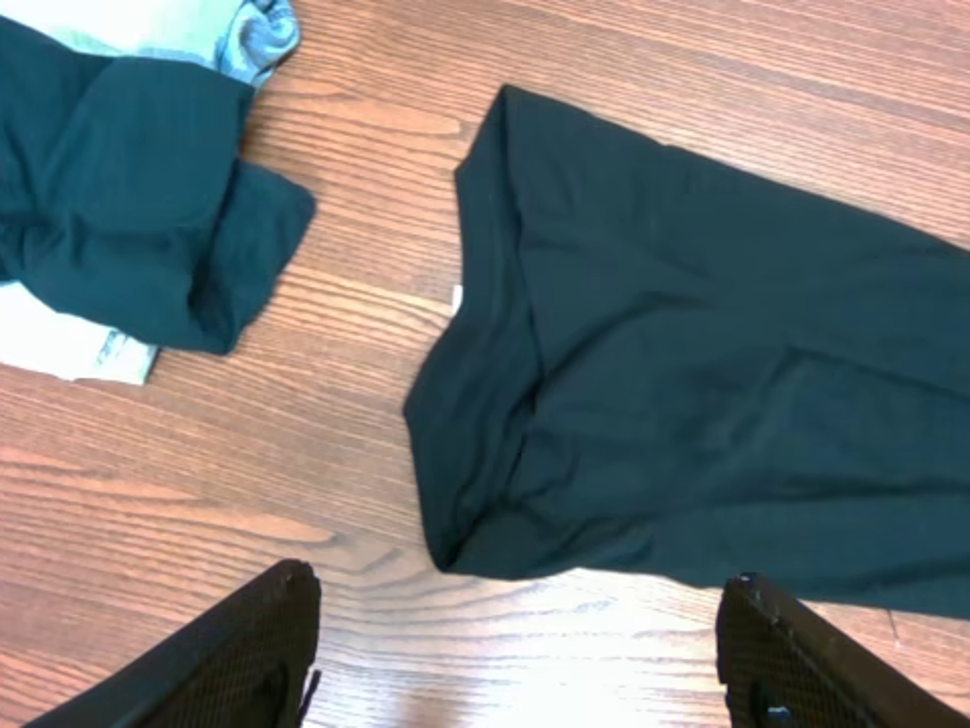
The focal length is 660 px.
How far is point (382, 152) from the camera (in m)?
0.440
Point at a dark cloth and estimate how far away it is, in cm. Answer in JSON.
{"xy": [65, 183], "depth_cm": 37.7}
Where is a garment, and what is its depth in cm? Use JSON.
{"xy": [748, 385], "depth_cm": 43.5}
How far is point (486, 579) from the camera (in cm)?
42.7
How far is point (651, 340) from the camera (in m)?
0.435
